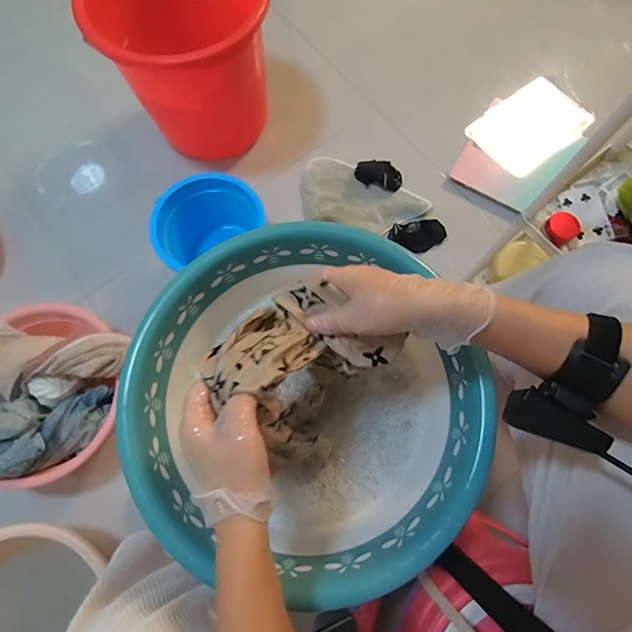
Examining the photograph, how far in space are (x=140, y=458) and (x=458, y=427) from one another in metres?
0.320

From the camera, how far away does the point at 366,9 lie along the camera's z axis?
1.244m

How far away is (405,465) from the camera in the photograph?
46.6 cm

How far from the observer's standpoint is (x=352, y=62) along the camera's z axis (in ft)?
4.475

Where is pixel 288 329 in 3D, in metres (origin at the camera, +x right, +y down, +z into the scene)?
(-0.025, 0.012, 0.363)

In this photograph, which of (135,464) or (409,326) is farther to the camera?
(135,464)

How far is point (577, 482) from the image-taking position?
35.6cm

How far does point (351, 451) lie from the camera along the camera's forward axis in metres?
0.476

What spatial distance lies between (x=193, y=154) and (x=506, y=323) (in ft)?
2.760

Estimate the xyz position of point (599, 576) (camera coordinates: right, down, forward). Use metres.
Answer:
(0.247, 0.226, 0.343)

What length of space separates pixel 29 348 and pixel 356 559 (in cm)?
62.1

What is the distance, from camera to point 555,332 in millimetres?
292

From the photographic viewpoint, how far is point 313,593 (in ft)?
1.126

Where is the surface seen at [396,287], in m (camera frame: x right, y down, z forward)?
(0.065, -0.023, 0.322)

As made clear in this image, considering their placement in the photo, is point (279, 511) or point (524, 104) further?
point (524, 104)

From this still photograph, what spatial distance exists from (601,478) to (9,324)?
0.891 metres

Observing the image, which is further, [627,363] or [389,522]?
[389,522]

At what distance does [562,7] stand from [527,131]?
59.5 cm

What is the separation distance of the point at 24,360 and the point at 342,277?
60.1 centimetres

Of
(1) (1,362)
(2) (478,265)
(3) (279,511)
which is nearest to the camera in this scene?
(3) (279,511)

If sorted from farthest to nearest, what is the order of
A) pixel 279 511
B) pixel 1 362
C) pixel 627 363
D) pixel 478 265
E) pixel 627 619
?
pixel 478 265 → pixel 1 362 → pixel 279 511 → pixel 627 619 → pixel 627 363

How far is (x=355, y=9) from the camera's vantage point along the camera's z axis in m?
1.266

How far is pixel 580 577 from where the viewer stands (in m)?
0.350
